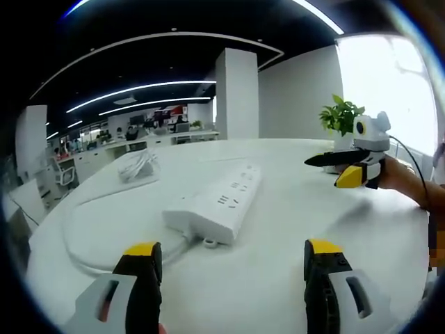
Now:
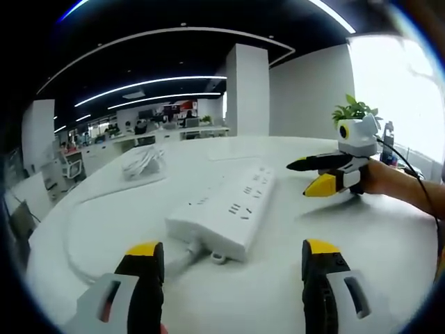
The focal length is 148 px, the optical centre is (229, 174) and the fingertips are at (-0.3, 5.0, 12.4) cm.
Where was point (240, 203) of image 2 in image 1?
[228, 195]
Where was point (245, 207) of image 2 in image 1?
[232, 198]
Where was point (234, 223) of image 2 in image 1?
[223, 211]
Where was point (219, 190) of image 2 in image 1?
[209, 186]
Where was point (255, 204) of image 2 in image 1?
[242, 196]
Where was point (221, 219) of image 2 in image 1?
[211, 208]
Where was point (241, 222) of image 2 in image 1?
[229, 210]
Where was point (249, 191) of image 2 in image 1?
[237, 186]
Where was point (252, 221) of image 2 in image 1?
[238, 210]
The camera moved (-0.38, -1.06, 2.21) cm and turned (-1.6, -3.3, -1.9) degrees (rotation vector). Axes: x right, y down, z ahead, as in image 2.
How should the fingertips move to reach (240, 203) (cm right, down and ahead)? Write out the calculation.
In image 1: (228, 195)
Lens distortion: small
Without the rotation = (228, 195) rotated by (1.6, 3.3, 1.9) degrees = (236, 191)
Shift in y = 191 - 203 = -12 px
Pixels from centre = 191 - 174 = 17 px
Depth = (focal length * move down - pixels from centre * move ahead) / shift = (148 * (-1.06) - 17 * 2.21) / (-12) = (-156.88 - 37.57) / (-12) = -194.45 / (-12) = 16.2 cm
Right of the camera = (x - centre x) * depth / focal length = (240 - 229) * 16.2 / 148 = 1.2 cm
Down from the camera = (y - centre y) * depth / focal length = (203 - 174) * 16.2 / 148 = 3.2 cm
From the fingertips = (right, down, depth) - fingertips = (1.2, 3.2, 16.2) - (-0.3, 5.0, 12.4) = (1.5, -1.8, 3.8) cm
Is that point where the fingertips would close? no
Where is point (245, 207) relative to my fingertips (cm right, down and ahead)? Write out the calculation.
In image 1: (232, 198)
Lens distortion: small
Without the rotation = (232, 198) rotated by (1.6, 3.3, 1.9) degrees = (240, 194)
Shift in y = 194 - 207 = -13 px
Pixels from centre = 194 - 174 = 20 px
Depth = (focal length * move down - pixels from centre * move ahead) / shift = (148 * (-1.06) - 20 * 2.21) / (-13) = (-156.88 - 44.2) / (-13) = -201.08 / (-13) = 15.5 cm
Right of the camera = (x - centre x) * depth / focal length = (245 - 229) * 15.5 / 148 = 1.7 cm
Down from the camera = (y - centre y) * depth / focal length = (207 - 174) * 15.5 / 148 = 3.5 cm
From the fingertips = (right, down, depth) - fingertips = (1.7, 3.5, 15.5) - (-0.3, 5.0, 12.4) = (2.0, -1.5, 3.1) cm
Is that point where the fingertips would close? no
